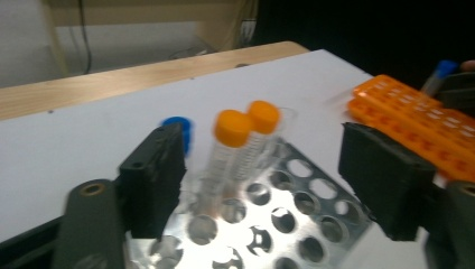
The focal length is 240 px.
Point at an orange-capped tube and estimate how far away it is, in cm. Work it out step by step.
Pixel: (233, 130)
Edges: (215, 122), (249, 134)
Size in pixels = √((249 - 215)² + (134 - 122)²) = 36 px
Actual size ≈ 1.9 cm
Distance from the camera = focal length · actual size / size in pixels = 240 · 1.9 / 36 = 12.7 cm
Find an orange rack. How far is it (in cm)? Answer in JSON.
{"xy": [408, 112], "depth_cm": 35.6}
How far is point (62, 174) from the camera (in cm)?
22.9
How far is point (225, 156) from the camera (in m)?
0.137
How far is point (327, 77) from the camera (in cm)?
50.7
